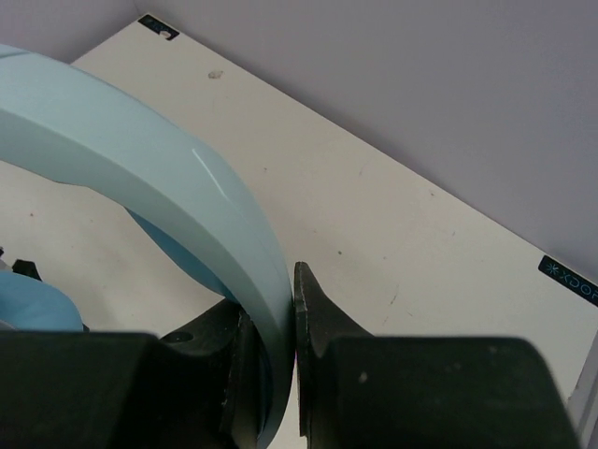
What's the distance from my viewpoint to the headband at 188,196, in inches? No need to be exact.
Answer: approx. 3 inches
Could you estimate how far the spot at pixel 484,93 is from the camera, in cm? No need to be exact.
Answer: approx. 49 centimeters
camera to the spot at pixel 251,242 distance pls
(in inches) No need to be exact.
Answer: approx. 4 inches
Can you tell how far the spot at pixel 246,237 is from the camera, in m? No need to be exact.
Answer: approx. 0.09 meters
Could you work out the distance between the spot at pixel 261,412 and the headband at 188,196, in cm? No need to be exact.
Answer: approx. 7 centimeters
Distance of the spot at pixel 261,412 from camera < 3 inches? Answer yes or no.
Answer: no
